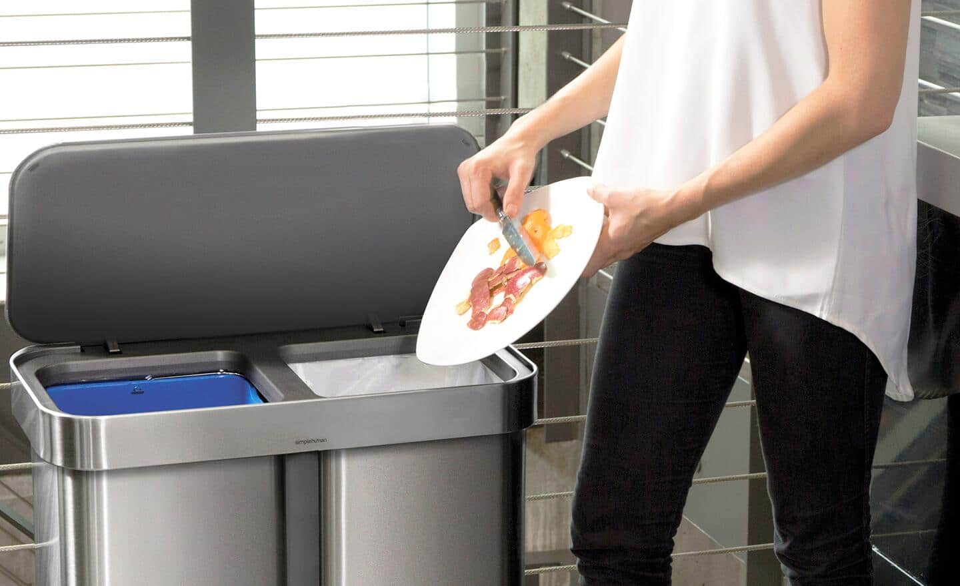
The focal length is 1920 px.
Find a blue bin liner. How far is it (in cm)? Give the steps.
Location: (153, 394)
Endpoints: (51, 398), (255, 390)
Apparent size = √((255 − 51)² + (398 − 390)²) = 204 px
Actual size ≈ 25.4 cm
Depth = focal length × actual size / apparent size = 1920 × 25.4 / 204 = 239.1 cm
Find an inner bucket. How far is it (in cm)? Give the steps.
Location: (386, 376)
Endpoints: (298, 376), (497, 376)
Apparent size = 497 − 298 = 199 px
Actual size ≈ 25.8 cm
Depth = focal length × actual size / apparent size = 1920 × 25.8 / 199 = 248.9 cm
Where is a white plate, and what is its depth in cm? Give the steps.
Location: (540, 298)
Endpoints: (421, 360), (593, 183)
Apparent size = √((593 − 421)² + (360 − 183)²) = 247 px
Actual size ≈ 29.2 cm
Depth = focal length × actual size / apparent size = 1920 × 29.2 / 247 = 227.0 cm
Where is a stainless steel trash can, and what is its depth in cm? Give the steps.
Location: (257, 364)
Endpoints: (12, 214), (519, 529)
Apparent size = √((519 − 12)² + (529 − 214)²) = 597 px
Actual size ≈ 72.6 cm
Depth = focal length × actual size / apparent size = 1920 × 72.6 / 597 = 233.5 cm
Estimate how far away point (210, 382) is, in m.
2.418
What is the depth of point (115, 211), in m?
2.336
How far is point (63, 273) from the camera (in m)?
2.337
